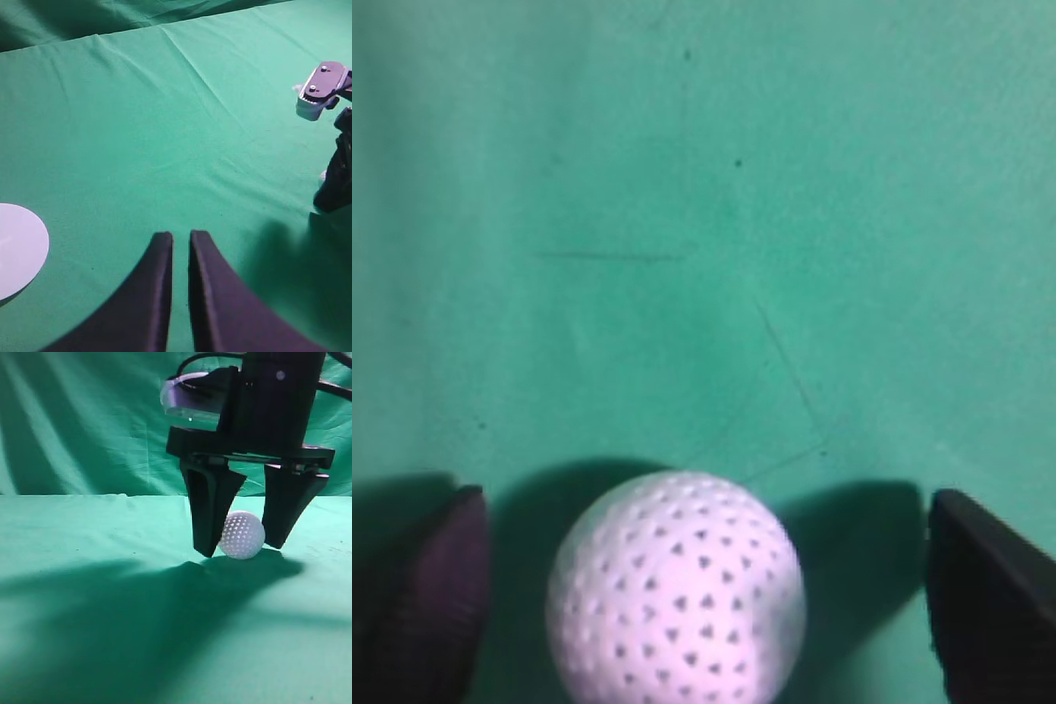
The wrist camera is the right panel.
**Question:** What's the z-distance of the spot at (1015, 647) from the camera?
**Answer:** 74 millimeters.

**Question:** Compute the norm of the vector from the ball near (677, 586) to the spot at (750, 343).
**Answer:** 47 millimeters.

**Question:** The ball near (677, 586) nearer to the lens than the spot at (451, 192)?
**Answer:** Yes.

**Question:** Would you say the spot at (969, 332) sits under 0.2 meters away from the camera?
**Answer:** Yes.

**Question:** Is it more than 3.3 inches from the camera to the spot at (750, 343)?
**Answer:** Yes.

